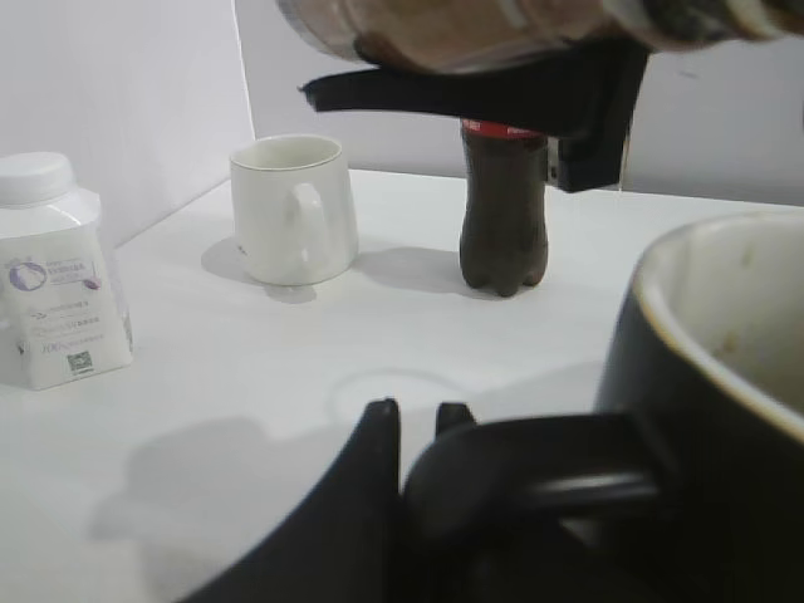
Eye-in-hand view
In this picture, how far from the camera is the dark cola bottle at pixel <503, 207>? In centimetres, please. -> 39.6 centimetres
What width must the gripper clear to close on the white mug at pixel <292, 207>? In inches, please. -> 3.3 inches
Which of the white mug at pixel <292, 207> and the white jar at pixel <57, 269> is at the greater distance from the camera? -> the white mug
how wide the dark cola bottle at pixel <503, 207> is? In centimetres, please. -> 5.2 centimetres
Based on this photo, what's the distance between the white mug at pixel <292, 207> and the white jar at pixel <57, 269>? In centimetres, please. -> 14.4 centimetres
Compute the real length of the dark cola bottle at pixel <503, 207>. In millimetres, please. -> 109 millimetres
